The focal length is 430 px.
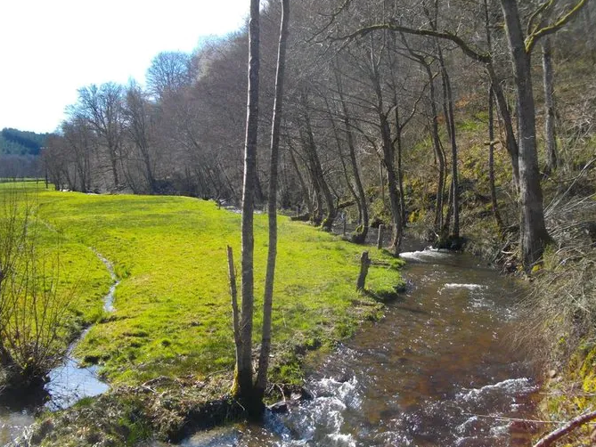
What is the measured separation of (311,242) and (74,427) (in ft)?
50.9

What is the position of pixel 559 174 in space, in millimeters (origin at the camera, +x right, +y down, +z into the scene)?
(6666, -1262, 10882)

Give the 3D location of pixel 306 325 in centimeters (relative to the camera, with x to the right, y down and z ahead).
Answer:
(21, 240, 1001)

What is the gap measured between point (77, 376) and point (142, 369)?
1171 millimetres

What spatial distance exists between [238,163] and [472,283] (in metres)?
26.8

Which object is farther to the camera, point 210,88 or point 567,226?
point 210,88

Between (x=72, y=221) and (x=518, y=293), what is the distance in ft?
81.9

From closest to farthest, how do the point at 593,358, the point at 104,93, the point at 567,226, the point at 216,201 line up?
the point at 593,358
the point at 567,226
the point at 216,201
the point at 104,93

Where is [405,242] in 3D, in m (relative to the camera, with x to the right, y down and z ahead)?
(5.80, 1.03, 22.91)

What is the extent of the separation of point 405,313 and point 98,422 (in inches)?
308

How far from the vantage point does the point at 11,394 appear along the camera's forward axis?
6687 millimetres

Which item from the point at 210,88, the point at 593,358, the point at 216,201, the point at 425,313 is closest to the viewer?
the point at 593,358

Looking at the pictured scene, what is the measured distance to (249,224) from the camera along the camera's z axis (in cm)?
604

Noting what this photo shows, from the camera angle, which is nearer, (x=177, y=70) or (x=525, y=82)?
(x=525, y=82)

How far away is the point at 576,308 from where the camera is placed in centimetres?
500

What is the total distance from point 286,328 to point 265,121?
1522 centimetres

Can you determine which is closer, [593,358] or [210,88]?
[593,358]

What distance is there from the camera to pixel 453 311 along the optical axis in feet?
36.9

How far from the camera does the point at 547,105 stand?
15.7m

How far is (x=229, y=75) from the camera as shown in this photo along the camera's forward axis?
28.5 meters

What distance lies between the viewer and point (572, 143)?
33.2 ft

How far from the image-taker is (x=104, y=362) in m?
8.06

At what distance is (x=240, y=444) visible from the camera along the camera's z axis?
227 inches
